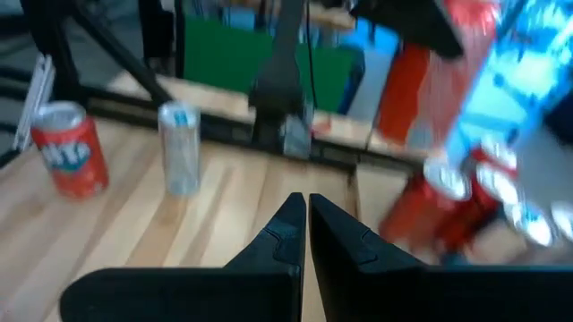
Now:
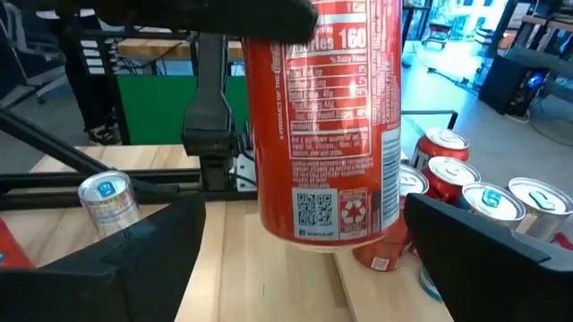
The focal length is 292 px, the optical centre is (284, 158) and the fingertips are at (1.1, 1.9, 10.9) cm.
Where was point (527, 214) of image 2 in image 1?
[562, 242]
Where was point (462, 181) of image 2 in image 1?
[505, 198]
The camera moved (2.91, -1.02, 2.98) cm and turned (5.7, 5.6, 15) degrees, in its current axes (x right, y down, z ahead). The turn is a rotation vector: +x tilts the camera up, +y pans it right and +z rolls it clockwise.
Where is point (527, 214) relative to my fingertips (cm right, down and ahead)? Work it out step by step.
Same point in image 1: (562, 242)
Lens distortion: small
Corrected for the turn = (562, 242) rotated by (-5.7, -5.6, -15) degrees = (532, 198)
Disparity in y = 198 - 214 = -16 px
Pixels from centre = 198 - 158 = 40 px
Depth = (focal length · move down - pixels from centre · move ahead) / disparity = (292 · (-1.02) - 40 · 2.98) / (-16) = (-297.84 - 119.2) / (-16) = -417.04 / (-16) = 26.1 cm
Right of the camera ≈ 22.1 cm
Down from the camera ≈ 5.1 cm
Offset = (right, down, depth) - fingertips = (22.1, 5.1, 26.1) - (1.1, 1.9, 10.9) = (21.0, 3.2, 15.2) cm
If I closed now, would that point be between the fingertips? no
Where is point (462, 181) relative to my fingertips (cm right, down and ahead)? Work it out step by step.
Same point in image 1: (505, 198)
Lens distortion: small
Corrected for the turn = (505, 198) rotated by (-5.7, -5.6, -15) degrees = (471, 172)
Disparity in x = 471 - 462 = 9 px, too small to triangulate
Depth ≈ 30.3 cm
Right of the camera ≈ 18.7 cm
Down from the camera ≈ 2.4 cm
Offset = (right, down, depth) - fingertips = (18.7, 2.4, 30.3) - (1.1, 1.9, 10.9) = (17.6, 0.5, 19.4) cm
If I closed now, would that point be between the fingertips? no
